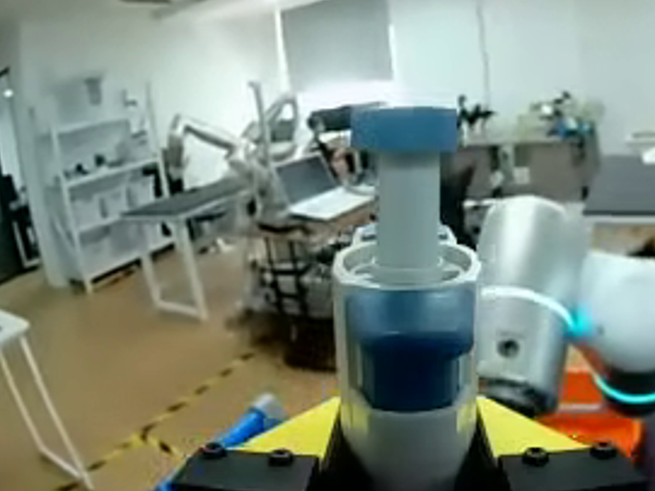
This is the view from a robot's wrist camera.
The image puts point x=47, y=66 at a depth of 4.14 meters.
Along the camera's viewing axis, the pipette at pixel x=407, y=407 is 0.08 meters out.
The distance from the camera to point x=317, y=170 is 2.65 meters.
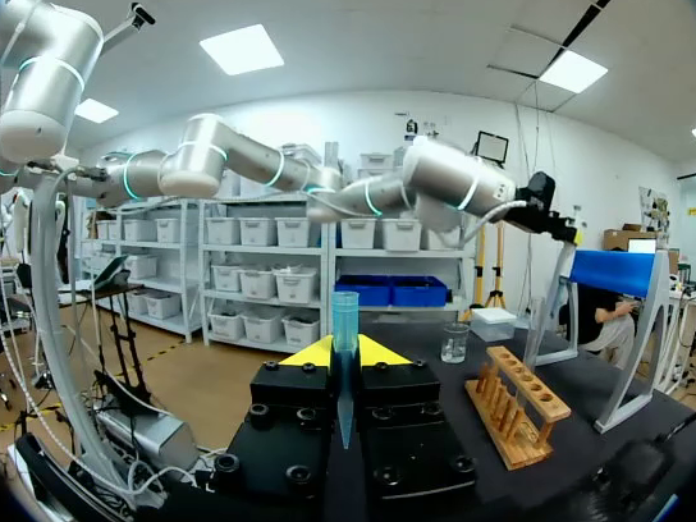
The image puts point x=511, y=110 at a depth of 2.27 meters.
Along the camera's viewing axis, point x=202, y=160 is 0.47 meters out.
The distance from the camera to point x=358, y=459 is 0.28 meters.
